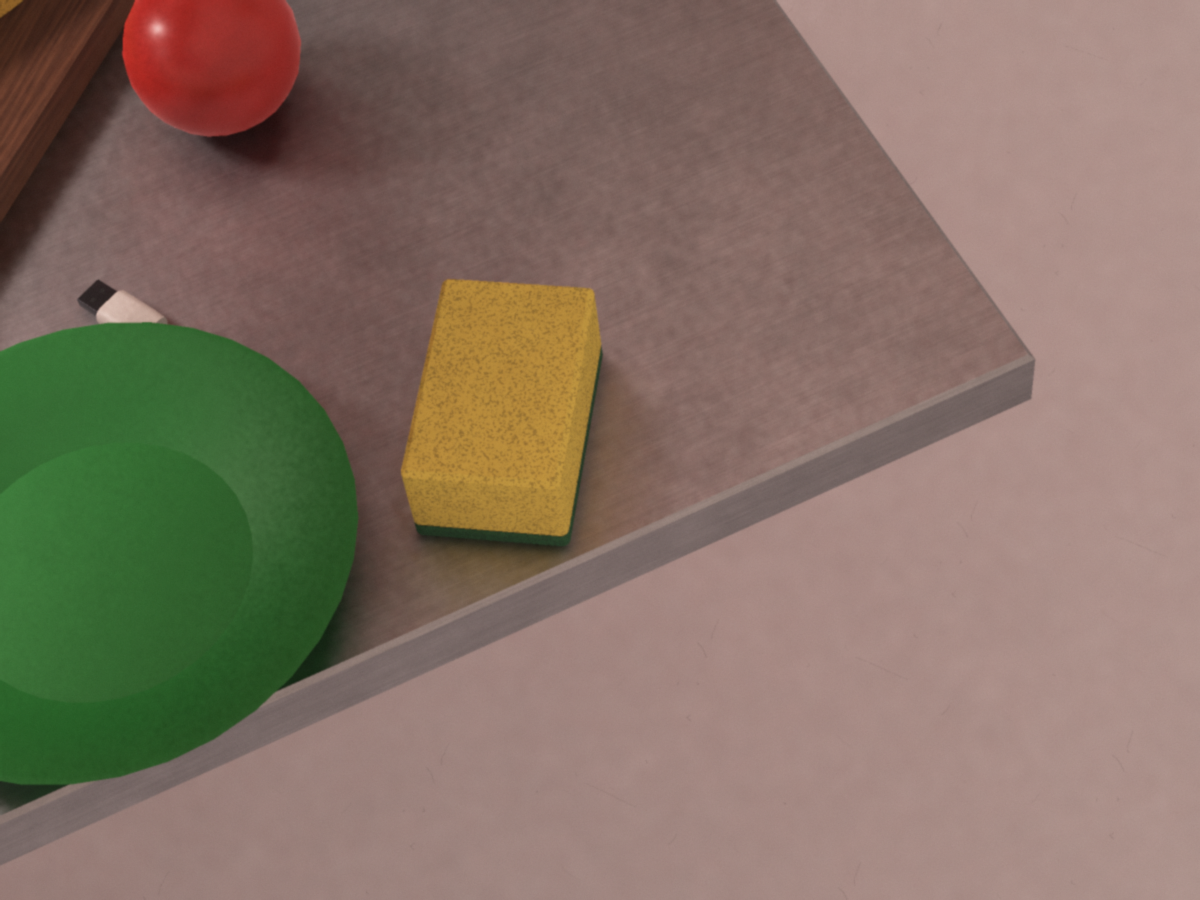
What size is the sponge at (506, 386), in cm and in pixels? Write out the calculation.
True span ~ 9.4 cm
Endpoints: (480, 538), (524, 284)
Span in pixels = sqrt((524 - 480)**2 + (538 - 284)**2) = 258 px
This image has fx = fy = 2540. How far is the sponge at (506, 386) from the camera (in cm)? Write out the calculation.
Depth = focal length * true span / span in pixels = 2540 * 9.4 / 258 = 92.5 cm
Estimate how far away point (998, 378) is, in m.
0.936
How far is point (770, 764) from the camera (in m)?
1.573
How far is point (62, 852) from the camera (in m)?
1.580
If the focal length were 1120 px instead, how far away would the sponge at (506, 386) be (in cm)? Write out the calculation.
Depth = focal length * true span / span in pixels = 1120 * 9.4 / 258 = 40.8 cm
